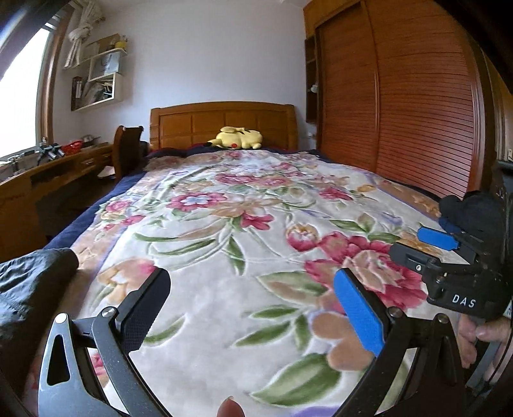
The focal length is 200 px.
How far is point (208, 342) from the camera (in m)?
0.205
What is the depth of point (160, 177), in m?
0.944
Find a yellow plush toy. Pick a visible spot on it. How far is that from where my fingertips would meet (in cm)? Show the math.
Where the fingertips would meet: pixel (250, 270), depth ≈ 13.1 cm
Yellow plush toy: pixel (232, 138), depth ≈ 150.4 cm
Forward = object depth - fingertip depth = 150.4 - 13.1 = 137.3 cm
Right of the fingertips ≈ -14.9 cm
Down from the fingertips ≈ -66.9 cm
Total distance = sqrt(forward^2 + right^2 + down^2) = sqrt(137.3^2 + (-14.9)^2 + (-66.9)^2) = 153.5 cm
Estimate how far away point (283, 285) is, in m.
0.301
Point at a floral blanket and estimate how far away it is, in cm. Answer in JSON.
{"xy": [252, 233], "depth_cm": 45.4}
